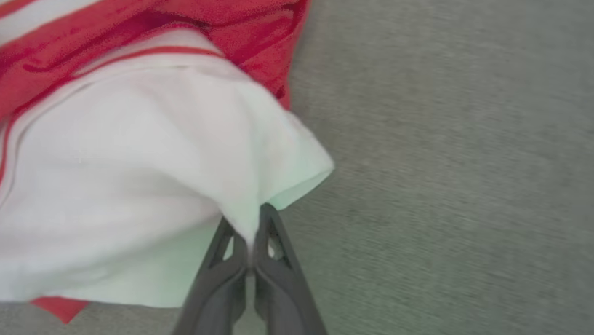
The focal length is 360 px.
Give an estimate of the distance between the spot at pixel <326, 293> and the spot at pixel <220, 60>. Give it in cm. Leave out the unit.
10.5

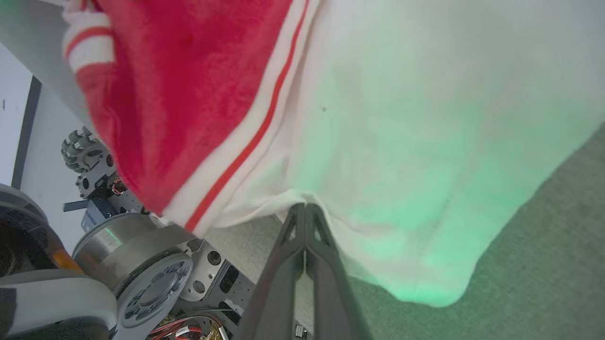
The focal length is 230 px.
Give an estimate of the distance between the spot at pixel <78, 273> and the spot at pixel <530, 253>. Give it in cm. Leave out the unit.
32.0

